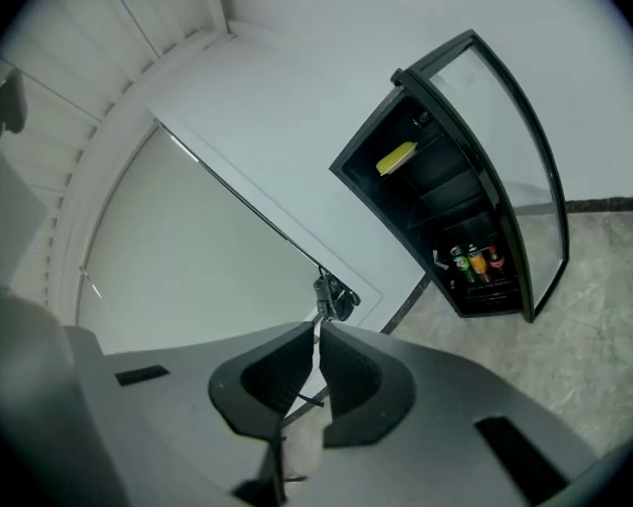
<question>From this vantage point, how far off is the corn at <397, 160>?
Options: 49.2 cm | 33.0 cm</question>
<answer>49.2 cm</answer>
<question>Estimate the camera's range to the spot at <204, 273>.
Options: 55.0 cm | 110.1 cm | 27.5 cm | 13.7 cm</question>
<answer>110.1 cm</answer>
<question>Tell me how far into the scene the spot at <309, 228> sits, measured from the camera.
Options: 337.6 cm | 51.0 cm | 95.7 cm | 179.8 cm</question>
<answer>95.7 cm</answer>
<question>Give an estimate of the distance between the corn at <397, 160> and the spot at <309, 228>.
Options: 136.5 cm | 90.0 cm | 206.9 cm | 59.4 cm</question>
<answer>59.4 cm</answer>
